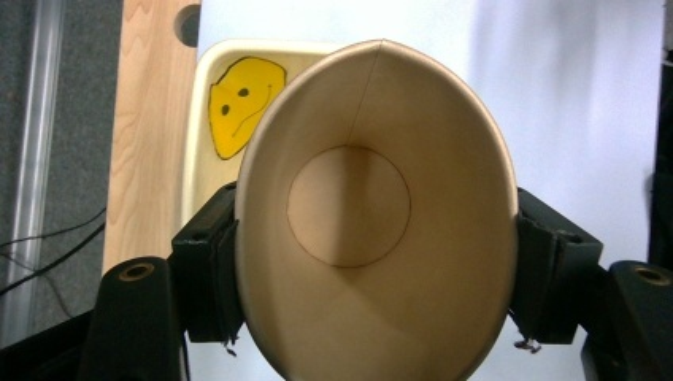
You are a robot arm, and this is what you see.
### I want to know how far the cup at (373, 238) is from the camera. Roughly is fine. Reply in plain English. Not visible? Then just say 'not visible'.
I'd estimate 15 cm.

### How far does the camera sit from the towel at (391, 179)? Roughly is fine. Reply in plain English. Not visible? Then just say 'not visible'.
not visible

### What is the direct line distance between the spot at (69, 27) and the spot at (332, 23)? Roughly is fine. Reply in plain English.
Roughly 104 cm in a straight line.

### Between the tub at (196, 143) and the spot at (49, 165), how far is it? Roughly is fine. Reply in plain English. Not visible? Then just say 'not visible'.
About 108 cm, straight-line.

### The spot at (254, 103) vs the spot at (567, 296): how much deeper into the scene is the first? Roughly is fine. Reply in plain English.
Close to 20 cm.

